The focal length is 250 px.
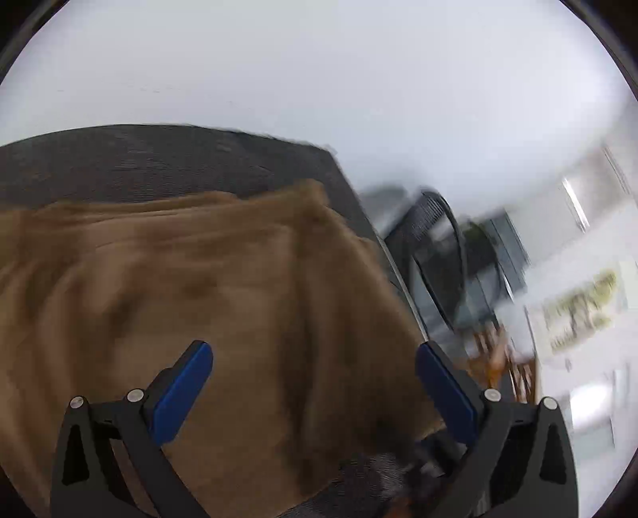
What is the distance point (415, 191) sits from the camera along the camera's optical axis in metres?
0.843

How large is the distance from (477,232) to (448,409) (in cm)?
149.0

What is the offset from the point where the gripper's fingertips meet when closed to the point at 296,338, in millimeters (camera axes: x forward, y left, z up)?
(56, 15, -17)

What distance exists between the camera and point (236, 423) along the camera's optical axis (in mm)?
135

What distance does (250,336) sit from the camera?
17.2 centimetres

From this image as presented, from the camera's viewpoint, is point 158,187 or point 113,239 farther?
point 158,187

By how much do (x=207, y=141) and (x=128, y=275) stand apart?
0.753 feet

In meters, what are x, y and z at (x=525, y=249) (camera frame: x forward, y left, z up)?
(1.989, -2.307, 0.242)

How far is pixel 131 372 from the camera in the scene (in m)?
0.116

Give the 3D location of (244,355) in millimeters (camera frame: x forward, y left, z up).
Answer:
(163, 51, -60)

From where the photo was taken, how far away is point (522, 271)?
201.3cm

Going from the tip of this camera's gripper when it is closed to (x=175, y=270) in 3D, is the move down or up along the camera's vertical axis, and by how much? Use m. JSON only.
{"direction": "up", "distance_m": 0.035}

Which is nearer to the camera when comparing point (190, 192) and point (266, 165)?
point (190, 192)

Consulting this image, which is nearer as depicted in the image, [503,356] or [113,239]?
[113,239]

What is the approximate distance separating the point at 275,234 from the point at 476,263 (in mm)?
1400

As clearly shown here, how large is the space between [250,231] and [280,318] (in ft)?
0.287

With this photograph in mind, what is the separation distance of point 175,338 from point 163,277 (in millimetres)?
48

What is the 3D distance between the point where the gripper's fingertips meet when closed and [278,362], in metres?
0.060

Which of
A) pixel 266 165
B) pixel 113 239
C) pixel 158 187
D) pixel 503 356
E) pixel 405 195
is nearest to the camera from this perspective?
pixel 113 239

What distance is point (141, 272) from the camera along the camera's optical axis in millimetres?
153

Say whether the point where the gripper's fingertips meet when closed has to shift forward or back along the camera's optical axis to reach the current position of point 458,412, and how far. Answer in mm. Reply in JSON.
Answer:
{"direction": "back", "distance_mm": 67}

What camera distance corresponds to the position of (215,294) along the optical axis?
0.579ft

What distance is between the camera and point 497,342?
1.582 metres

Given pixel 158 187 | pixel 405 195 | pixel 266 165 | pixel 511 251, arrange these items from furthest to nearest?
pixel 511 251 > pixel 405 195 > pixel 266 165 > pixel 158 187

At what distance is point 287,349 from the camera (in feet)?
0.591

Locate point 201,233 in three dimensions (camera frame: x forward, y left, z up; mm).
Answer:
(196, 99, 33)

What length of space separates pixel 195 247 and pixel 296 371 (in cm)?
12.9
